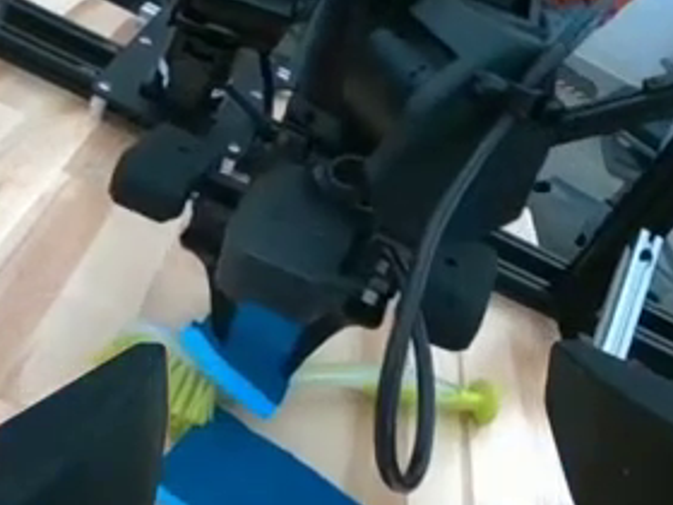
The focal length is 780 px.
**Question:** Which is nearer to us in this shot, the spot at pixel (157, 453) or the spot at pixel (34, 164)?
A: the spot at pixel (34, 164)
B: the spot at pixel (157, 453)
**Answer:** B

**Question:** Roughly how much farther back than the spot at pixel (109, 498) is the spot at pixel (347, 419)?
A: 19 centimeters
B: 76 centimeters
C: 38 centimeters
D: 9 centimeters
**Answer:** C

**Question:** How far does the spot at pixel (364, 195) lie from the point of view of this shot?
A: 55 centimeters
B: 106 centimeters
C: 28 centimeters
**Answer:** C

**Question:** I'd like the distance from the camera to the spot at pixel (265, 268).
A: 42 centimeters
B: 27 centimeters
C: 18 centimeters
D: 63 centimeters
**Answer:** B

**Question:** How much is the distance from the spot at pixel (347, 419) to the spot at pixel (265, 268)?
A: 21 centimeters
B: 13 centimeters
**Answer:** A

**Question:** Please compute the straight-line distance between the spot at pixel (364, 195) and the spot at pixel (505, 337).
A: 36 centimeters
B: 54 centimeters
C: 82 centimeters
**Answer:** A

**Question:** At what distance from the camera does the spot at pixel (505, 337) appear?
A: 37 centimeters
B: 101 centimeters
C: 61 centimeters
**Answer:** C

